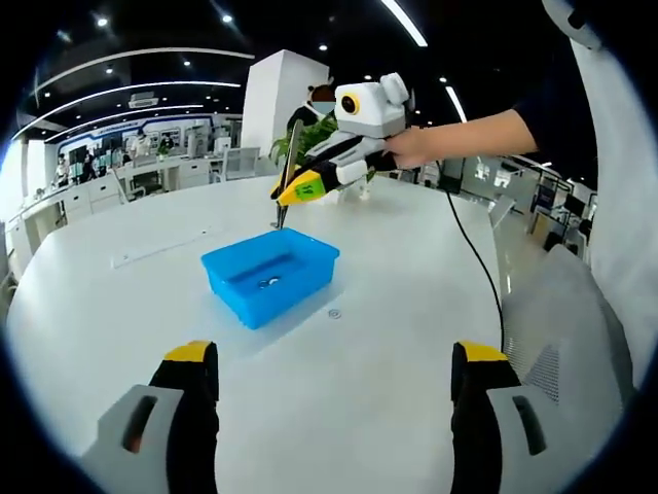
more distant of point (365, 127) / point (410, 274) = point (410, 274)
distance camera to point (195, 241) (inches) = 15
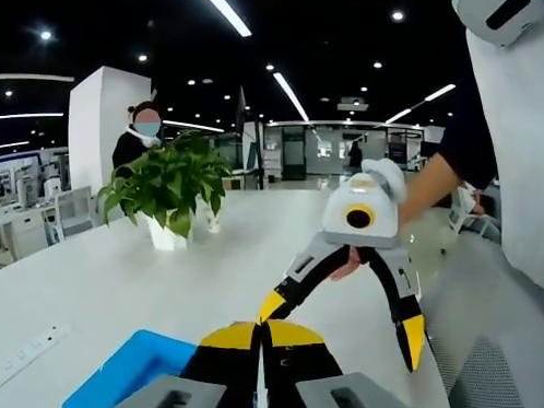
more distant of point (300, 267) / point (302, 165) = point (302, 165)
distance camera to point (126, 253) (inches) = 23
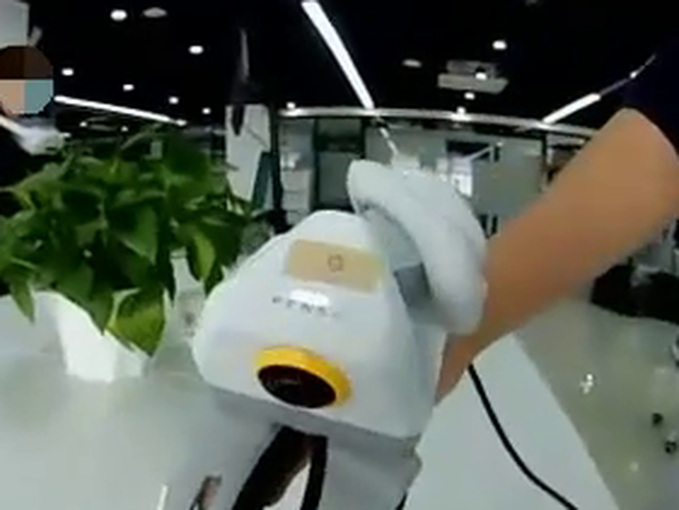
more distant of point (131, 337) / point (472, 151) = point (472, 151)
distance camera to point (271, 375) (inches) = 5
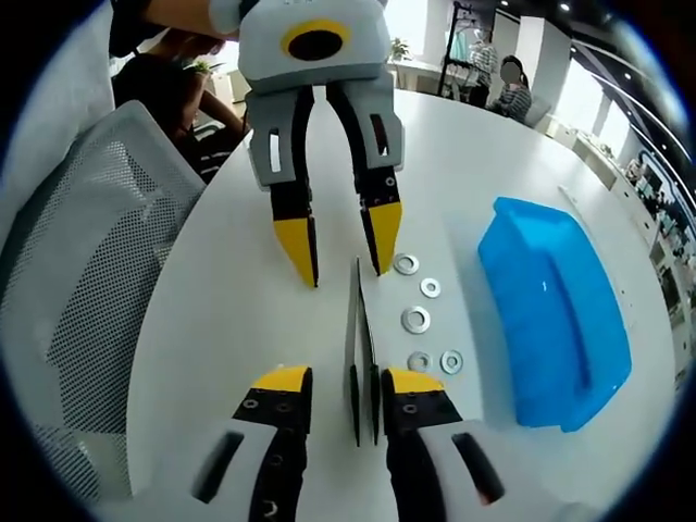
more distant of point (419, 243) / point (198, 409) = point (419, 243)
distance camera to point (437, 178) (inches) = 9
